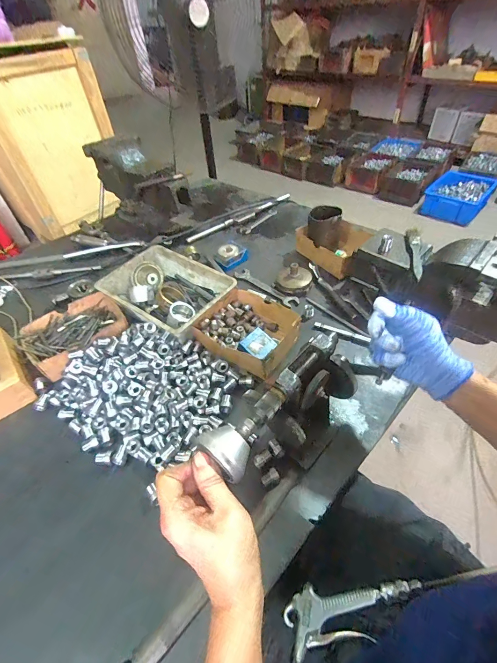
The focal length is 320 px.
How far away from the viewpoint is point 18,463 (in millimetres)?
487

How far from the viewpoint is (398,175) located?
2329 millimetres

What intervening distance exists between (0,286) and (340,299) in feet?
2.568

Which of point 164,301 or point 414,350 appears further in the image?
point 164,301

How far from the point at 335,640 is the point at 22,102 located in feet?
7.328

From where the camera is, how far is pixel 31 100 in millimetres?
1555

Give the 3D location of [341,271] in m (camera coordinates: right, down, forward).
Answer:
(0.205, -0.133, 0.698)

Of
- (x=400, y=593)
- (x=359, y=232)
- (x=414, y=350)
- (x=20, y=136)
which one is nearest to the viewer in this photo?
(x=414, y=350)

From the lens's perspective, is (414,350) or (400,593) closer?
(414,350)

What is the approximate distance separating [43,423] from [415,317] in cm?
58.2

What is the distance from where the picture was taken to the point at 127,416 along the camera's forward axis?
1.627 ft

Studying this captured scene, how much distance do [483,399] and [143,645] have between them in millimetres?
442

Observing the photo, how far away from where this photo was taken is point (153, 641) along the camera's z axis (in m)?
0.317

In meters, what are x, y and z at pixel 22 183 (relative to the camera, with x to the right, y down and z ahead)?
(-1.218, -0.796, 1.705)

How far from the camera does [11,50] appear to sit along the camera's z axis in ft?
4.641

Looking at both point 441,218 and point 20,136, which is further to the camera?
point 441,218

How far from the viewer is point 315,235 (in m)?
0.784

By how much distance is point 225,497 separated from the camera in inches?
10.02

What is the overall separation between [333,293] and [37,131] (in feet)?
6.101

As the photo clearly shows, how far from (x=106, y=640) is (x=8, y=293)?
0.714m

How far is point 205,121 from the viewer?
1410 millimetres

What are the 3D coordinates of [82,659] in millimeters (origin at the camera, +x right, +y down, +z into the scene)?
(-170, 336, 324)

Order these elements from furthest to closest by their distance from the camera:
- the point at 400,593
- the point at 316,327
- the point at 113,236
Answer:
the point at 113,236 → the point at 316,327 → the point at 400,593
